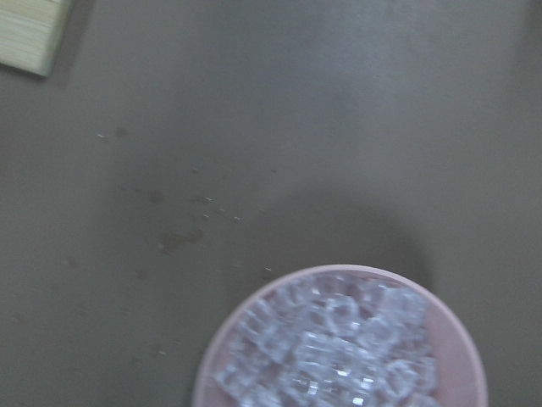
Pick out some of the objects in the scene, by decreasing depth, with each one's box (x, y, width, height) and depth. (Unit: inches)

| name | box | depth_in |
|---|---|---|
| light wooden block | [0, 0, 72, 75] | 13.8 |
| clear ice cube | [412, 357, 26, 37] | 12.5 |
| clear ice cube | [390, 326, 42, 34] | 12.4 |
| clear ice cube | [379, 360, 39, 41] | 12.3 |
| clear ice cube | [313, 273, 38, 26] | 12.2 |
| clear ice cube | [301, 304, 29, 29] | 12.2 |
| clear ice cube | [258, 326, 40, 37] | 12.2 |
| clear ice cube | [324, 294, 38, 43] | 12.2 |
| clear ice cube | [237, 299, 41, 44] | 12.2 |
| clear ice cube | [235, 345, 36, 28] | 12.1 |
| clear ice cube | [268, 277, 48, 40] | 12.1 |
| clear ice cube | [357, 315, 43, 40] | 12.0 |
| clear ice cube | [214, 360, 41, 39] | 12.0 |
| clear ice cube | [359, 280, 36, 35] | 11.9 |
| clear ice cube | [279, 365, 42, 40] | 11.9 |
| clear ice cube | [293, 332, 38, 35] | 11.8 |
| clear ice cube | [379, 287, 48, 39] | 11.4 |
| pink bowl | [192, 265, 296, 142] | 11.3 |

